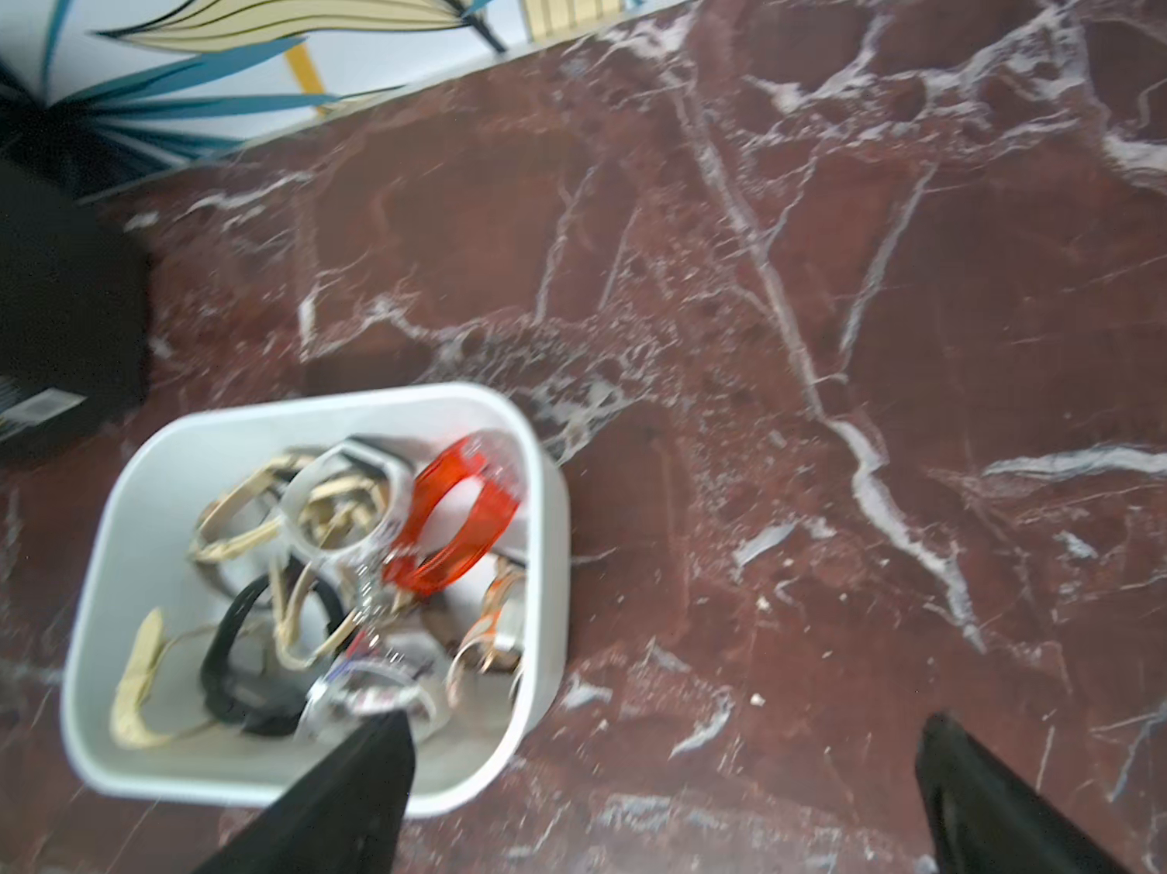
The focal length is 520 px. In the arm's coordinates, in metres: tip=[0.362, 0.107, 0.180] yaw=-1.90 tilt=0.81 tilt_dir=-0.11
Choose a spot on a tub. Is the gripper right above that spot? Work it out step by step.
Tub: pixel (309, 405)
Going straight down, the gripper lands at: (732, 674)
Offset right in the picture ≈ -0.197 m
Offset up in the picture ≈ 0.116 m
Picture right, in the arm's axes = (cos(yaw), sin(yaw)) = (cos(-1.90), sin(-1.90)) = (-0.323, -0.946)
Picture up, in the arm's axes = (-sin(yaw), cos(yaw)) = (0.946, -0.323)
Move = offset right × picture right + offset up × picture up = -0.197 × (-0.323, -0.946) + 0.116 × (0.946, -0.323) = (0.173, 0.149) m
Target = tip + move = (0.362, 0.107) + (0.173, 0.149) = (0.535, 0.256) m
Length of the move = √(0.173² + 0.149²) = 0.228 m
Lined up (within 0.02 m)? 0.228 ≥ 0.02, so no
